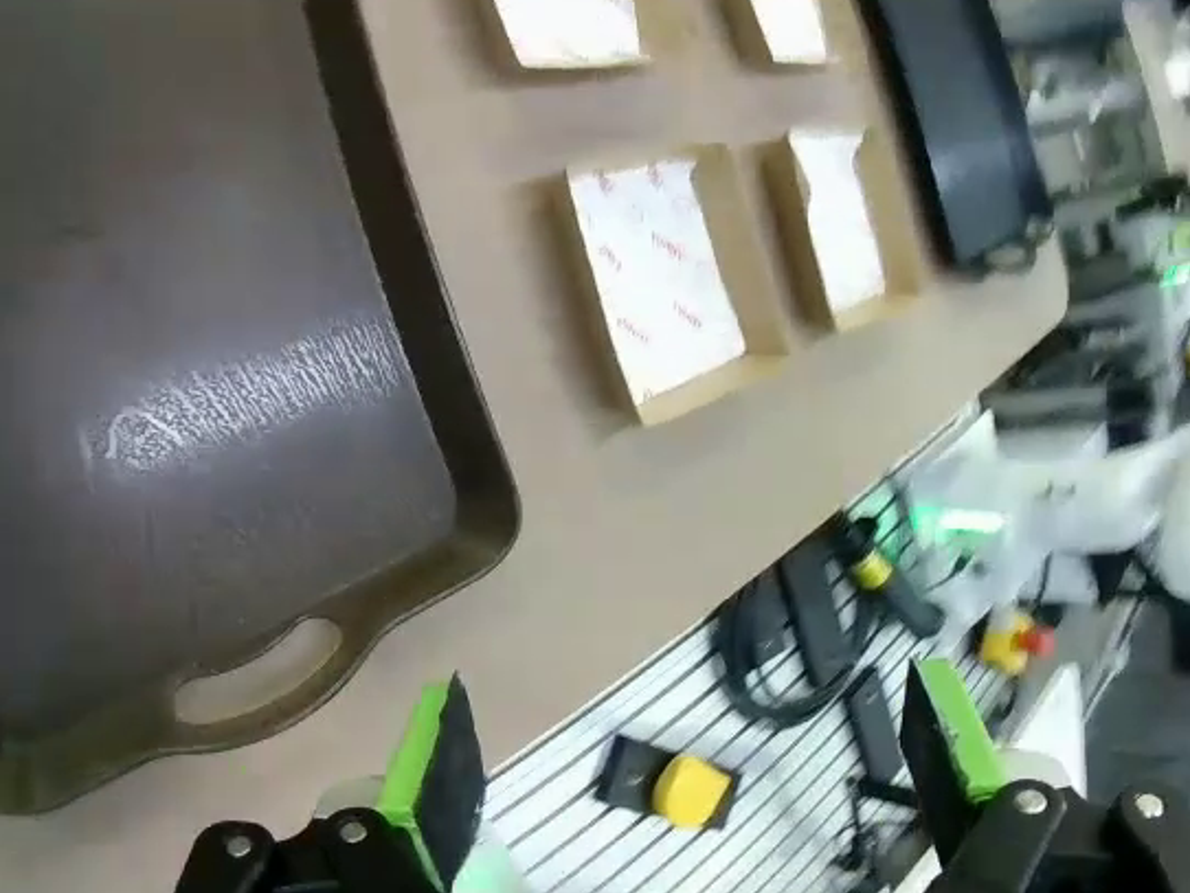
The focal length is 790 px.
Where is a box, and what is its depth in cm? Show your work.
Position in the image: (686, 312)
Edge pixels: (637, 158), (712, 399)
Size in the image = sqrt((712 - 637)^2 + (399 - 158)^2) = 252 px
Real size: about 15.2 cm
Depth = focal length * real size / size in the image = 790 * 15.2 / 252 = 47.7 cm
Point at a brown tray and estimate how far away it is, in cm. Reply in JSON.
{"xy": [251, 461], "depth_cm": 29.9}
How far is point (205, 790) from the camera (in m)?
0.27
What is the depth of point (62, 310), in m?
0.24
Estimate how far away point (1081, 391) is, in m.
2.25
